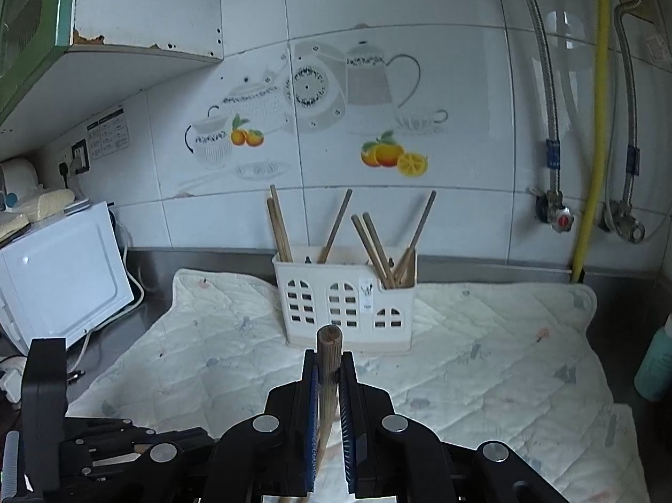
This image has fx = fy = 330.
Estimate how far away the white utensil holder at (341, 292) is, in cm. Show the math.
Real span ≈ 18.8 cm
Edges: (279, 294), (413, 304)
Span in the image = sqrt((413 - 279)^2 + (304 - 294)^2) = 134 px
Depth = focal length * real span / span in the image = 330 * 18.8 / 134 = 46.3 cm
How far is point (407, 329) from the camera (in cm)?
44.9
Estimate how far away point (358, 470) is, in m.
0.067
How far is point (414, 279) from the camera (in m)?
0.438
